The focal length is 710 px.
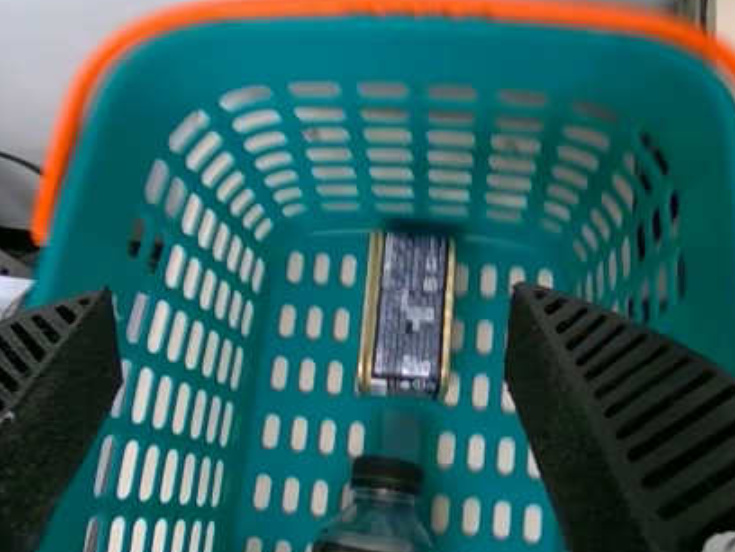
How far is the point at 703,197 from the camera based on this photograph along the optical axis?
27.3 cm

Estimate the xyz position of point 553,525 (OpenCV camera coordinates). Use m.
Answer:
(0.109, 0.146, 0.407)

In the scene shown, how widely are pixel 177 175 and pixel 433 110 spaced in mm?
128

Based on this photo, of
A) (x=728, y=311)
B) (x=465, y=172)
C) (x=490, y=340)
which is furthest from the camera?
(x=490, y=340)

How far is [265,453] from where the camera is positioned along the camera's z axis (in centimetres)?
43.6

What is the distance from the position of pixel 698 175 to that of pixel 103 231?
0.241 m

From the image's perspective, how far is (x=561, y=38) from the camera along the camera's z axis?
0.954 ft

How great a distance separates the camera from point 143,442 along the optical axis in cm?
32.6

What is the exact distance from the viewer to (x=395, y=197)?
16.58 inches

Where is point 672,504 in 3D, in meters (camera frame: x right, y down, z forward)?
(0.036, 0.027, 0.081)

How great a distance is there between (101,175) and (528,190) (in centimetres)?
22.6

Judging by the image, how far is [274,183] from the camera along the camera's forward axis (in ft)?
1.329

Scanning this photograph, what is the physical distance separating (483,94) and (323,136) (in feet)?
0.281

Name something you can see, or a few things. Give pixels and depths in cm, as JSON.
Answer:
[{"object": "basket", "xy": [375, 9], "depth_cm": 31.2}, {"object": "can", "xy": [409, 314], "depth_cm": 39.9}]

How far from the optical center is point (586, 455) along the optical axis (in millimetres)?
94

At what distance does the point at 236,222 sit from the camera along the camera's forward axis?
41.4 centimetres

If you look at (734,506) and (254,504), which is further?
(254,504)

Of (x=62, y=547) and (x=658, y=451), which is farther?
(x=62, y=547)
